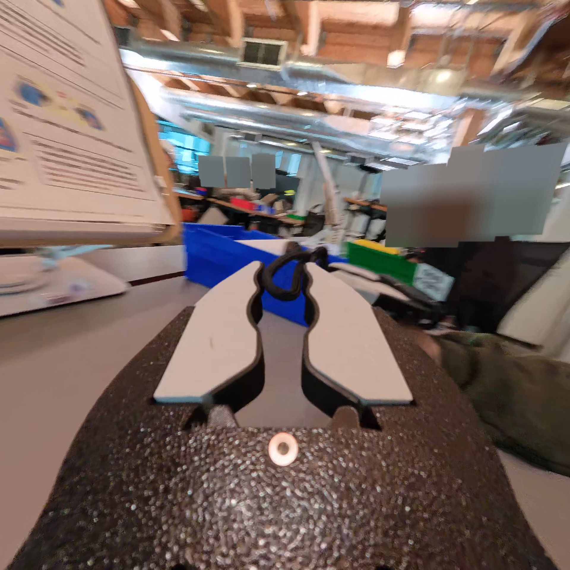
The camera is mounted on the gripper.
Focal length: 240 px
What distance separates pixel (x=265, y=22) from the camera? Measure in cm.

about 369.3 cm

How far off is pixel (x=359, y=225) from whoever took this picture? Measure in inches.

about 166.6 in

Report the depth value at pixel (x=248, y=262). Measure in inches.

about 15.5 in

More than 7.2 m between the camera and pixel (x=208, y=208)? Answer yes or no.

no

